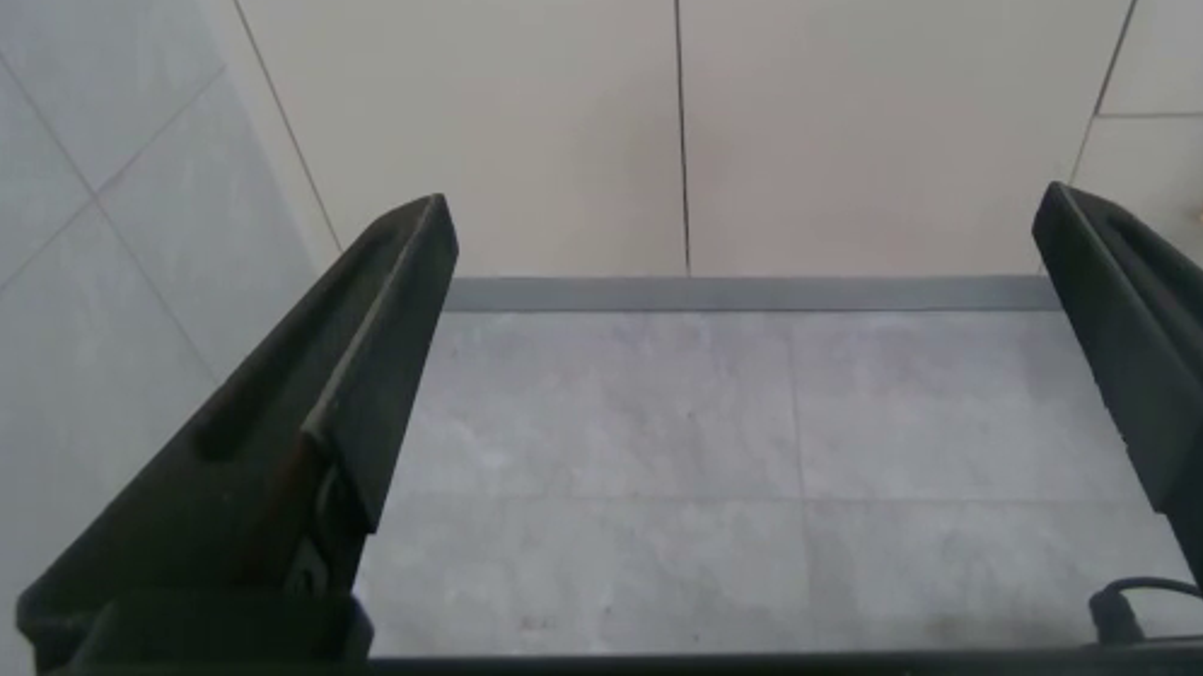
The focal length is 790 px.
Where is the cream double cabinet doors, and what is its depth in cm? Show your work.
Position in the image: (890, 25)
Opposite edges: (254, 41), (1117, 41)
Size in pixels = 1117 − 254 = 863 px
Real size ≈ 83.3 cm
Depth = focal length × real size / size in pixels = 790 × 83.3 / 863 = 76.3 cm
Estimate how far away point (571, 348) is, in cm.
101.9
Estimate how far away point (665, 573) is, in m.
0.793
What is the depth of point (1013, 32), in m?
0.745
